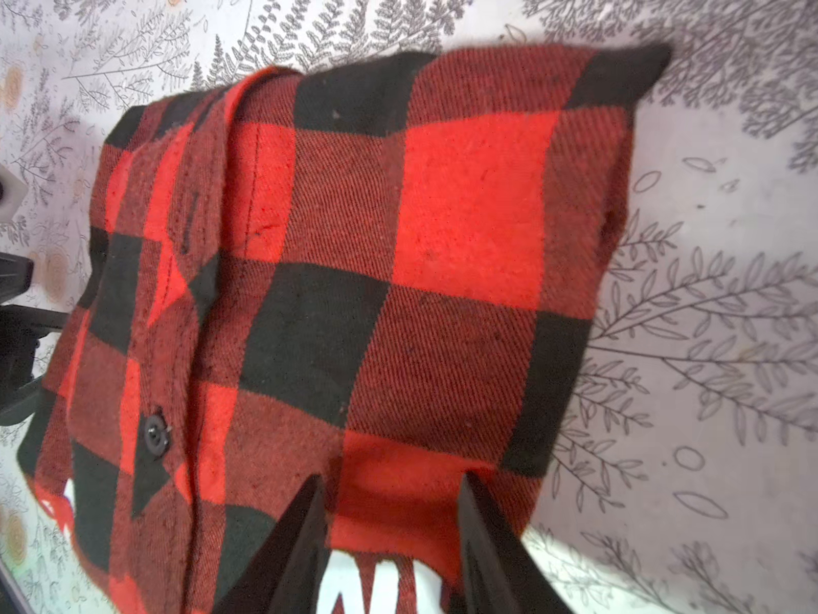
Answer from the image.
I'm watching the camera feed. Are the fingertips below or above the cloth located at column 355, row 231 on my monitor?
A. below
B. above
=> A
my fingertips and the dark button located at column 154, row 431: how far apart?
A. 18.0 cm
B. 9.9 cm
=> B
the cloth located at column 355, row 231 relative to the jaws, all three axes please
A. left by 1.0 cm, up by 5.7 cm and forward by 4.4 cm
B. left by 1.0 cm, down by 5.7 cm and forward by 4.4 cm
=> A
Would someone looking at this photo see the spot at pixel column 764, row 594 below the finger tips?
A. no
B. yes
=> B
